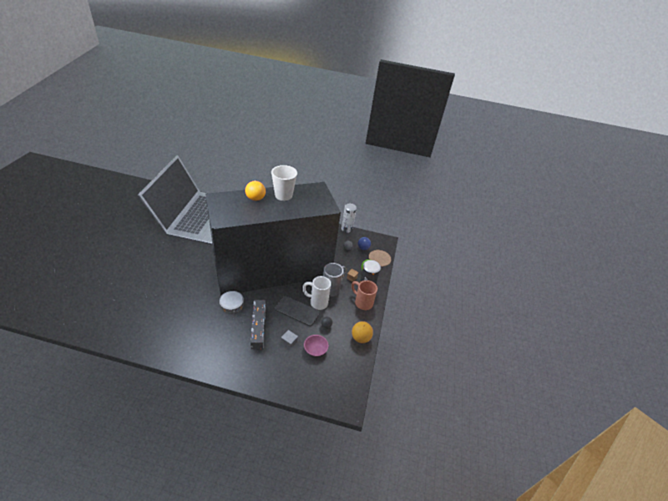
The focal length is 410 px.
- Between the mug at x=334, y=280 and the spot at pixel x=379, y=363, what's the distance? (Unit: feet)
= 3.1
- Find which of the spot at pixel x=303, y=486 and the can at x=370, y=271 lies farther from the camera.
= spot at pixel x=303, y=486
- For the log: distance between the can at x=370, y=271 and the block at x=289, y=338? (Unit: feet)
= 1.3
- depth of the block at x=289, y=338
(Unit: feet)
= 4.6
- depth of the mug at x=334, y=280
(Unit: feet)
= 5.0
